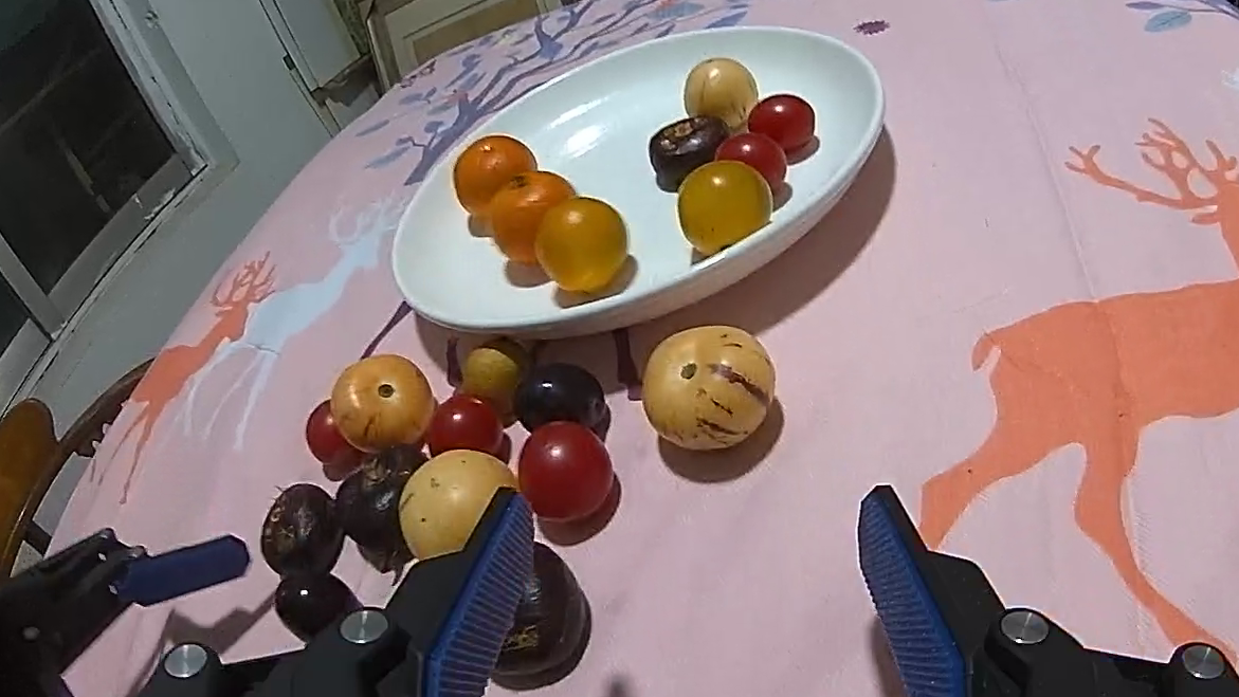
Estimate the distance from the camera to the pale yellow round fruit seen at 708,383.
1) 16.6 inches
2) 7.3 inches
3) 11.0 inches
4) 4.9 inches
2

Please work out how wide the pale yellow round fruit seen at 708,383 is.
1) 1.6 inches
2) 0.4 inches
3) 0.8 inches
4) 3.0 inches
1

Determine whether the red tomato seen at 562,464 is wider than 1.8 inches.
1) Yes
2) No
2

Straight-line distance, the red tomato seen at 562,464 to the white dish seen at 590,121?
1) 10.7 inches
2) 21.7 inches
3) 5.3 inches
1

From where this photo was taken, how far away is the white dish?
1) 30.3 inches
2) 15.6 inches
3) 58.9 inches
2

